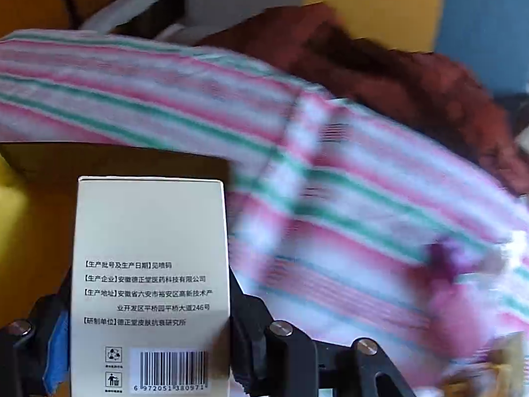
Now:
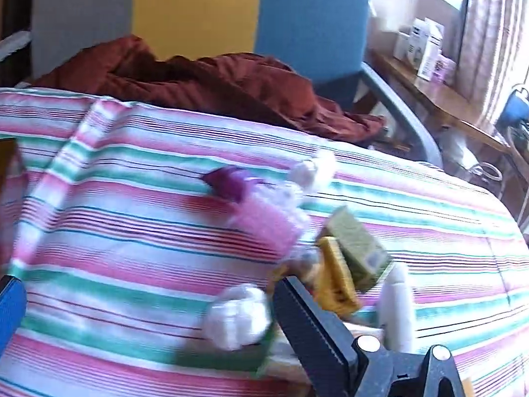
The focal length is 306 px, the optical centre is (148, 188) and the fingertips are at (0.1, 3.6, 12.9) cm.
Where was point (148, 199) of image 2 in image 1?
[367, 263]
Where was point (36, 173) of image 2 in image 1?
[240, 195]
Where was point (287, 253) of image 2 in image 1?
[466, 355]
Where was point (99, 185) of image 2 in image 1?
[318, 231]
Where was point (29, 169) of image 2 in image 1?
[231, 188]
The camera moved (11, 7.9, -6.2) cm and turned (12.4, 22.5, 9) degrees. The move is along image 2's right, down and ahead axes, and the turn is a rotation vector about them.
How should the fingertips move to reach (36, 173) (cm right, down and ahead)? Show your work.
In image 1: (240, 195)
Lens distortion: too large to triangulate
Depth ≈ 34.0 cm
Right of the camera ≈ -13.0 cm
Down from the camera ≈ -1.8 cm
From the fingertips = (right, down, depth) − fingertips = (-13.0, -1.8, 34.0) − (0.1, 3.6, 12.9) = (-13.1, -5.4, 21.1) cm
Between the fingers? no
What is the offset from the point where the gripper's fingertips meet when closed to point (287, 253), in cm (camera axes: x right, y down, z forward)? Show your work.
In image 1: (466, 355)
Lens distortion: too large to triangulate
Depth ≈ 25.5 cm
Right of the camera ≈ 12.7 cm
Down from the camera ≈ 5.9 cm
From the fingertips = (right, down, depth) − fingertips = (12.7, 5.9, 25.5) − (0.1, 3.6, 12.9) = (12.6, 2.3, 12.6) cm
Between the fingers? no
